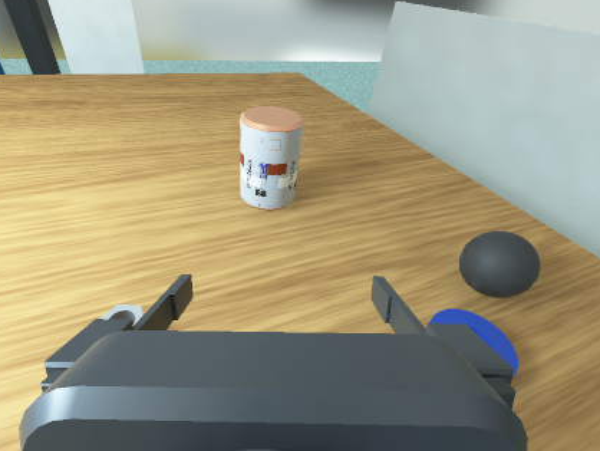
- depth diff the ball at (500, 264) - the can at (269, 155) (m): -0.064
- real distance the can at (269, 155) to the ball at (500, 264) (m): 0.254
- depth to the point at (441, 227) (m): 0.423
